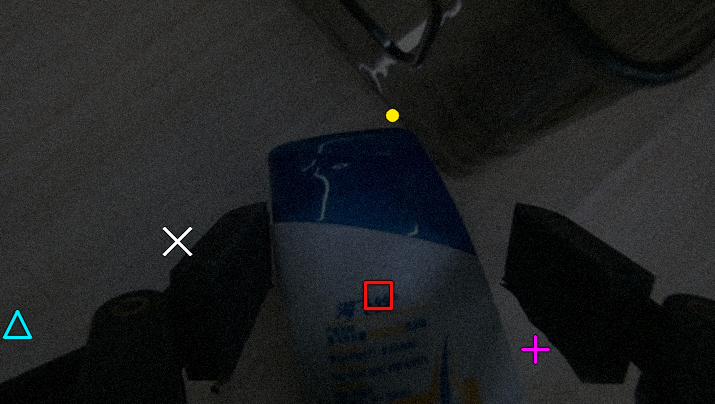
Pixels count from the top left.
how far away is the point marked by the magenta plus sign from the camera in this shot It's 4.7 in away.
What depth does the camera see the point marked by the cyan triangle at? About 4.4 in.
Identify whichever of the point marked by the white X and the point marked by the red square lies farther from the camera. I think the point marked by the white X.
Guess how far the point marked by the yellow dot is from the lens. I'd estimate 5.0 in.
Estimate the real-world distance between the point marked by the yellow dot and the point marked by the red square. Roughly 2.8 in in a straight line.
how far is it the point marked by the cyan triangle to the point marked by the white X approx 2.1 in
